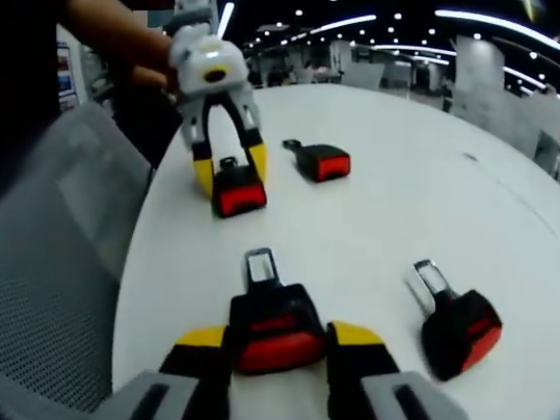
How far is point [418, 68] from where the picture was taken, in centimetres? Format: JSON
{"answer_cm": 372.1}
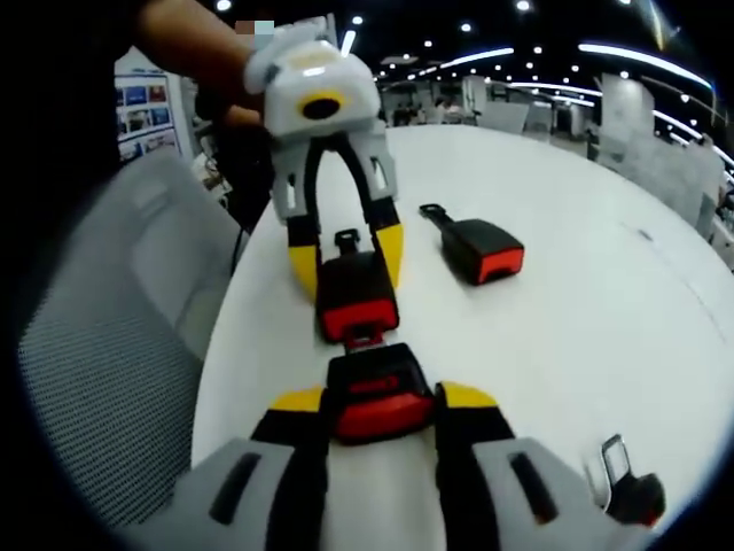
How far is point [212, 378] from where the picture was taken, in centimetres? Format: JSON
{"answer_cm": 13.9}
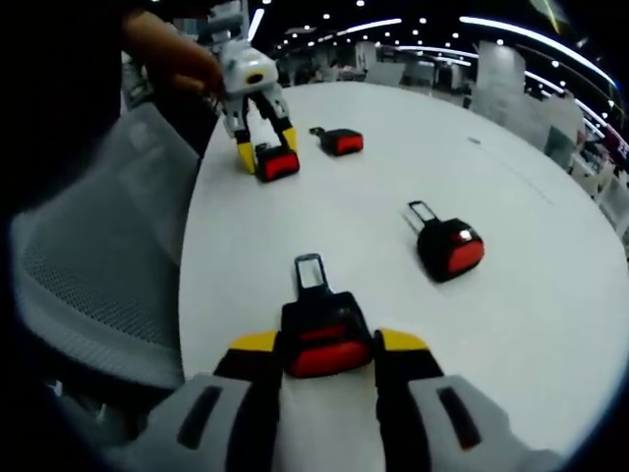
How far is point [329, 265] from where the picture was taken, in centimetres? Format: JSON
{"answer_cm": 16.3}
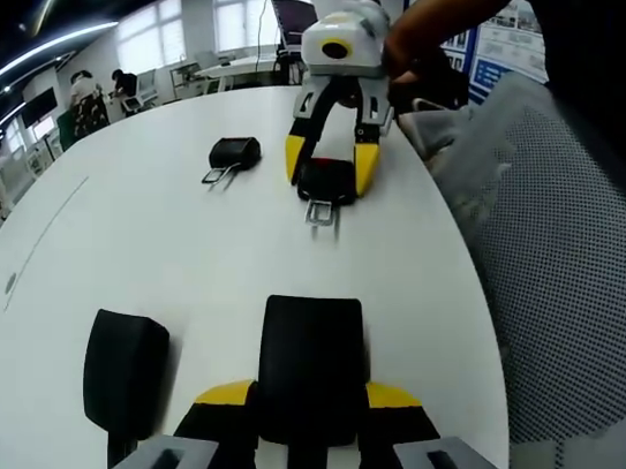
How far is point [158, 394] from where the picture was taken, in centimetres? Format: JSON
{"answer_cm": 9.8}
